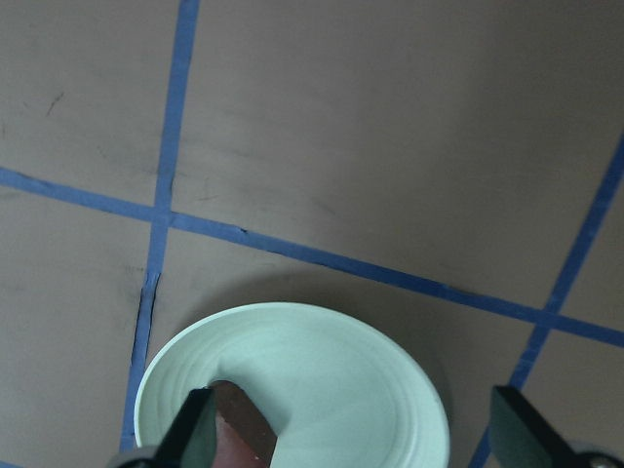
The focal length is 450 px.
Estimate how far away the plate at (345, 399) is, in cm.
27.4
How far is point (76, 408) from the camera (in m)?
0.32
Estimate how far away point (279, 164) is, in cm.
25.7
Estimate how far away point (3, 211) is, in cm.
28.0
